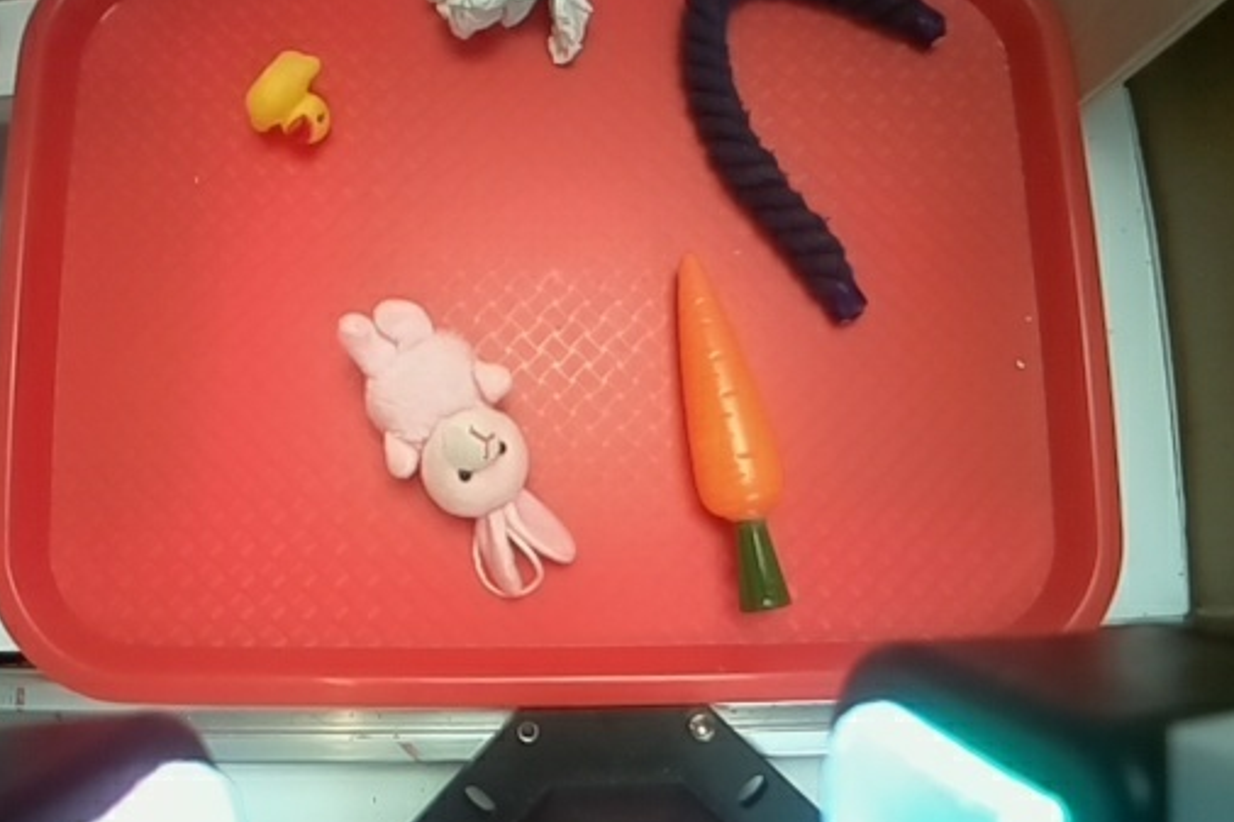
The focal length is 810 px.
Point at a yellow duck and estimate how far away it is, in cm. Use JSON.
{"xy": [288, 101], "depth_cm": 28.2}
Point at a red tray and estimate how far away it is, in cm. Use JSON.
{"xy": [171, 518], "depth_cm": 28.6}
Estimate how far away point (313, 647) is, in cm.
28.1
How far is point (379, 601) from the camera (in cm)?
28.3
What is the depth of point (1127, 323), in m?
0.303
